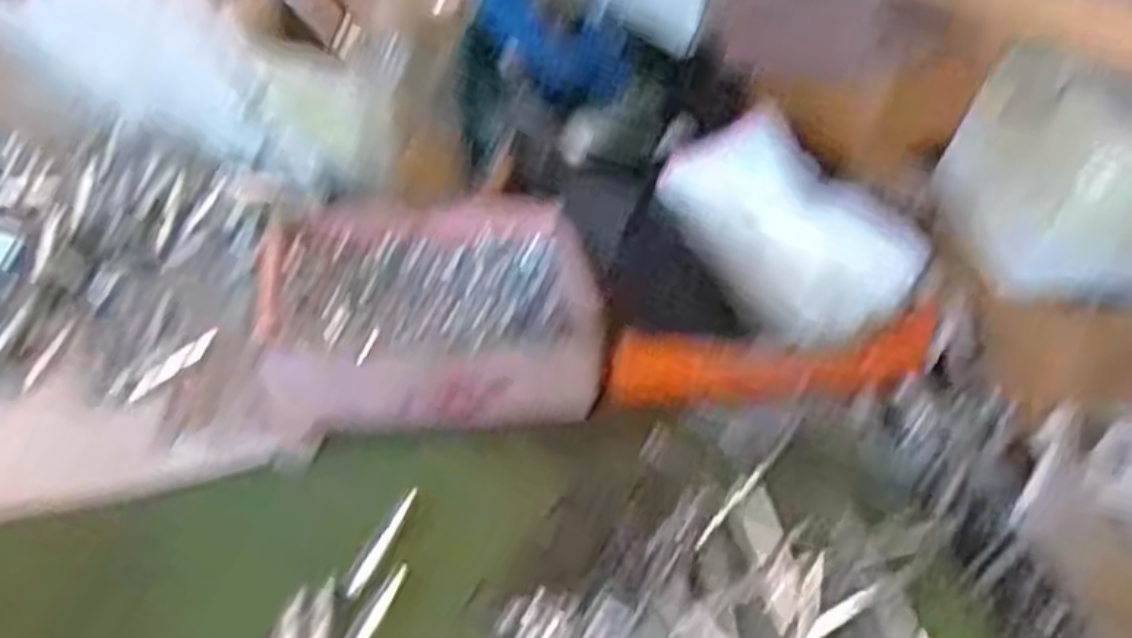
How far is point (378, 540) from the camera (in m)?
0.456
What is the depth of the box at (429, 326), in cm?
56.5
